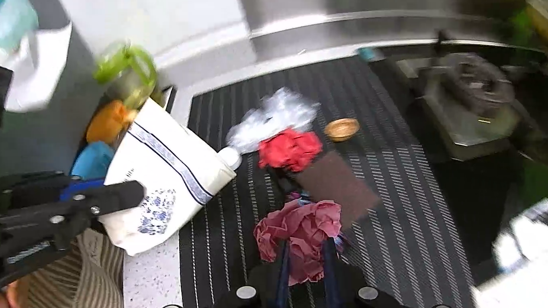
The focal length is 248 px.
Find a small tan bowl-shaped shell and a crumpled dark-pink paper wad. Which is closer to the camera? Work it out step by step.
Small tan bowl-shaped shell: at (342, 128), depth: about 29.3 cm
Crumpled dark-pink paper wad: at (300, 234), depth: about 13.9 cm
Comparison: 13.9 < 29.3
Closer to the camera: crumpled dark-pink paper wad
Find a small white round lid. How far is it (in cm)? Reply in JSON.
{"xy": [232, 156], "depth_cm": 29.3}
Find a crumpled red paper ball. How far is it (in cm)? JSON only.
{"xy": [289, 149], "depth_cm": 24.3}
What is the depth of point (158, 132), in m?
0.139
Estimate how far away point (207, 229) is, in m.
0.266
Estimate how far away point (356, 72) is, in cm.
36.5
